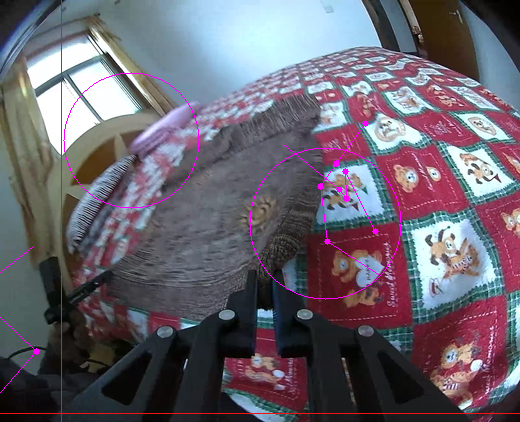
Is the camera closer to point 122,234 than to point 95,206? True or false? true
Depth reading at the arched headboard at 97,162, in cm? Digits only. 100
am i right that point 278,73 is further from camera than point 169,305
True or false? true
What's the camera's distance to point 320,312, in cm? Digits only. 15
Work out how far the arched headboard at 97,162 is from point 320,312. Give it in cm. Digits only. 155
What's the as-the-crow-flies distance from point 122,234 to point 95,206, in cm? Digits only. 48
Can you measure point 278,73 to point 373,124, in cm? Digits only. 97
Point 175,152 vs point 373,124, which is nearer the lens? point 373,124
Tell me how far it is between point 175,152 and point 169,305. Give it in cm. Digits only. 63
